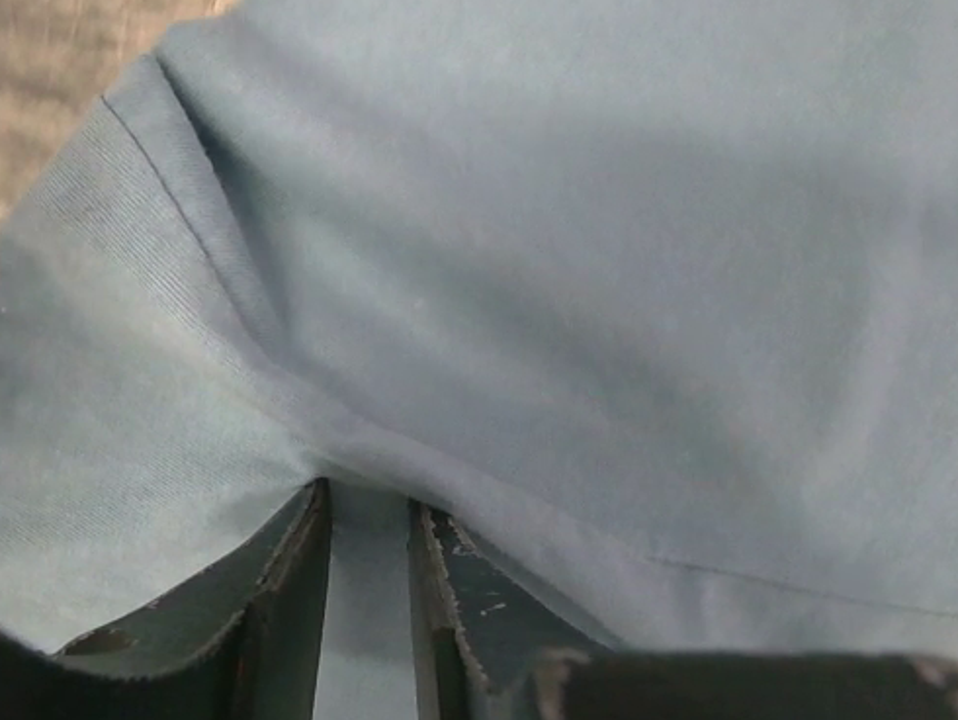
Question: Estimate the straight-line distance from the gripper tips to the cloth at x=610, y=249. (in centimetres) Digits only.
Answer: 6.6

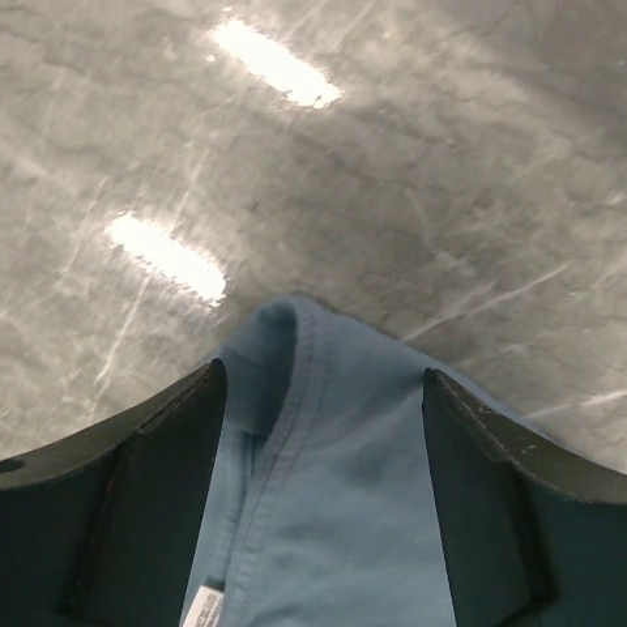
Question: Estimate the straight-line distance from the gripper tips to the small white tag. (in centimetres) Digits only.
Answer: 10.0

